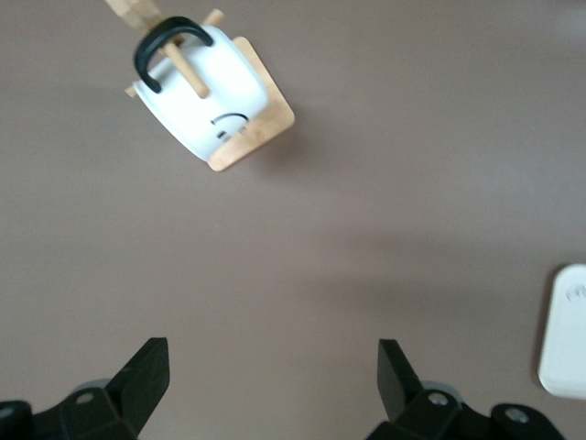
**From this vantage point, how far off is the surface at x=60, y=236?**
It's roughly 61.6 centimetres from the lens.

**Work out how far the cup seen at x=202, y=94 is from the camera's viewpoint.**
25.5 centimetres, roughly.

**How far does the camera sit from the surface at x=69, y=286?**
62.4 centimetres from the camera.

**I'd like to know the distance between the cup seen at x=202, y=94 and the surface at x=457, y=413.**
I get 24.1 centimetres.

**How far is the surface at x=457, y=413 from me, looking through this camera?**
I'd say 9.9 centimetres.

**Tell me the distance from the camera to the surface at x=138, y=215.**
Roughly 60.8 centimetres.

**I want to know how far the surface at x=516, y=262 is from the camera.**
The surface at x=516, y=262 sits about 58.5 centimetres away.

